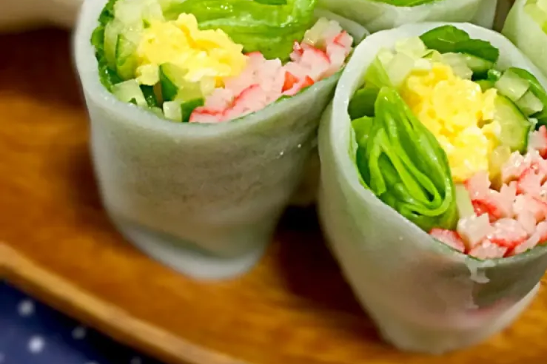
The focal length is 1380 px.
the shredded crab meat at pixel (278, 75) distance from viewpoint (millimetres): 234
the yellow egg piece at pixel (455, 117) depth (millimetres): 230
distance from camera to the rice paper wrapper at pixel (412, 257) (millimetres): 225
